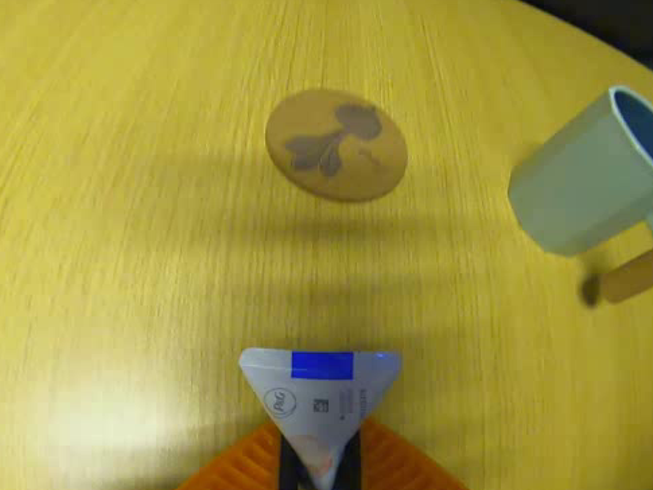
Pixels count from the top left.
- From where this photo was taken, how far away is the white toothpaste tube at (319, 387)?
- I'd estimate 12 cm.
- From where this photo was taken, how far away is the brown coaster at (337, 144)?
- I'd estimate 23 cm.
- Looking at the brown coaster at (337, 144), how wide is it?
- It measures about 8 cm.
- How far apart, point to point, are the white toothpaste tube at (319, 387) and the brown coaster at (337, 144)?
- It comes to 16 cm.
